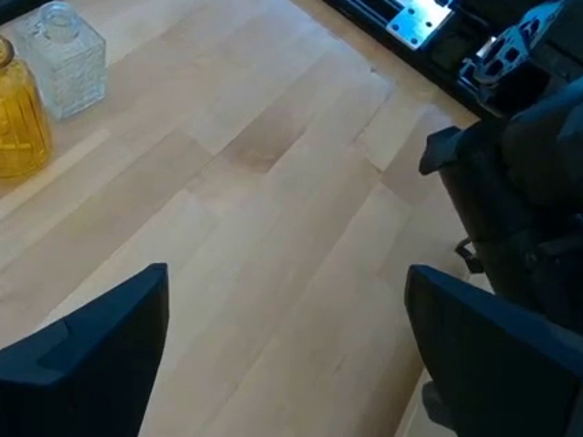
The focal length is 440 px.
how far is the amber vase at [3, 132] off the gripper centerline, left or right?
7.3 in to the left
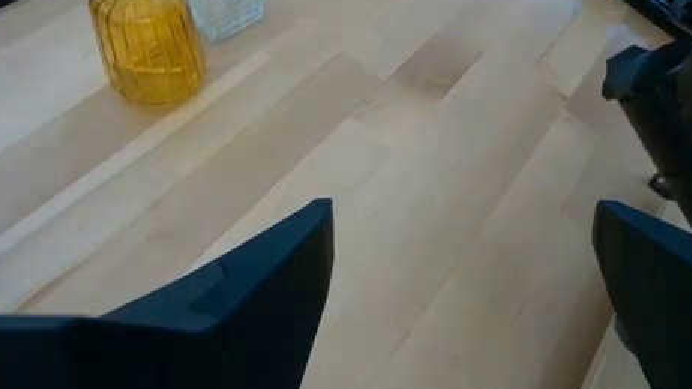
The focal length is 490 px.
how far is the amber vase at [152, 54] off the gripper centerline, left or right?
7.3 in to the left
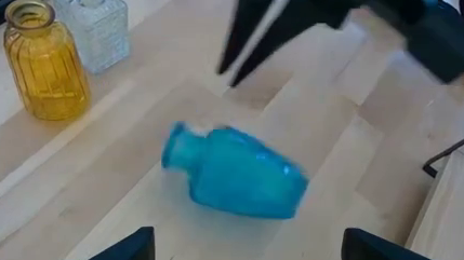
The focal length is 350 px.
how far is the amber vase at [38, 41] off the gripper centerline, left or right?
6.1 in to the left
